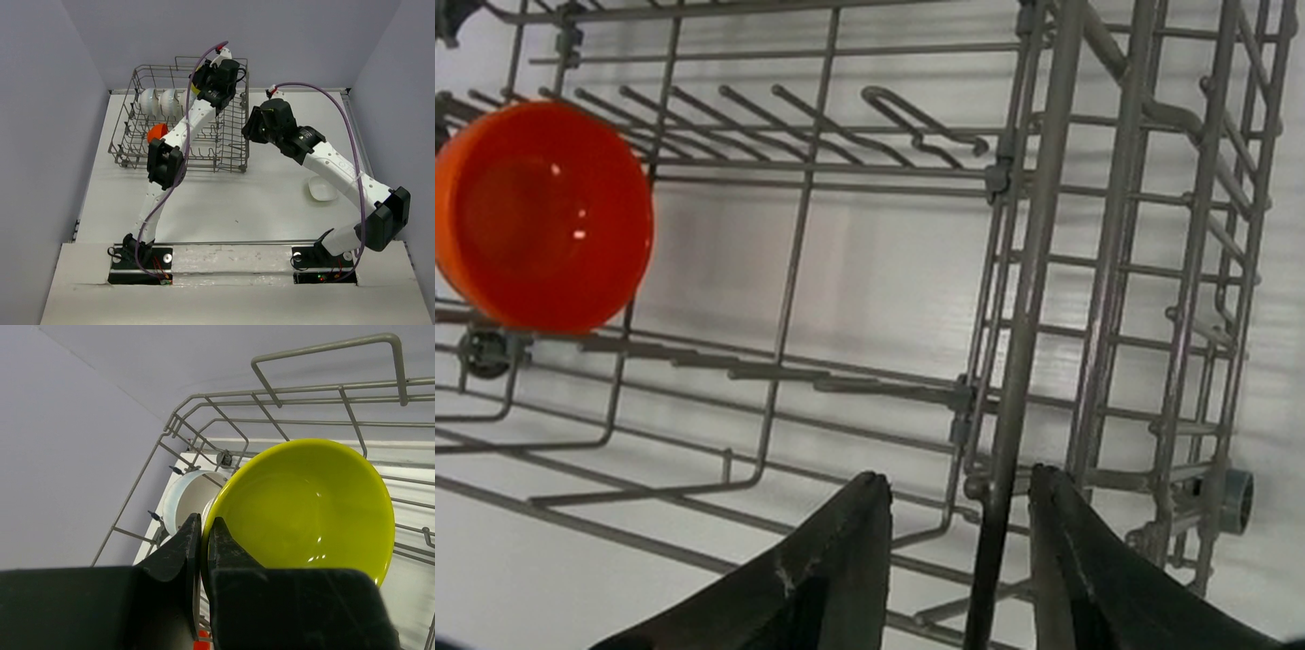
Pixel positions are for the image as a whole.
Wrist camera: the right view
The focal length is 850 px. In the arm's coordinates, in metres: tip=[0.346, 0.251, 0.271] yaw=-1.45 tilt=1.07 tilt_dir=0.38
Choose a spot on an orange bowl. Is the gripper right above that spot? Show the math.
Orange bowl: at (534, 213)
Where the gripper would land: (1208, 485)
Gap right in the picture ≈ -0.314 m
Gap up in the picture ≈ 0.142 m
Picture right, in the arm's axes = (cos(yaw), sin(yaw)) = (cos(-1.45), sin(-1.45)) = (0.121, -0.993)
Picture up, in the arm's axes = (-sin(yaw), cos(yaw)) = (0.993, 0.121)
Move = gap right × picture right + gap up × picture up = -0.314 × (0.121, -0.993) + 0.142 × (0.993, 0.121) = (0.103, 0.329) m
Goal = tip + move = (0.346, 0.251) + (0.103, 0.329) = (0.449, 0.580) m
Length of the move = √(0.103² + 0.329²) = 0.345 m
Lined up (within 0.02 m)? 0.345 ≥ 0.02, so no
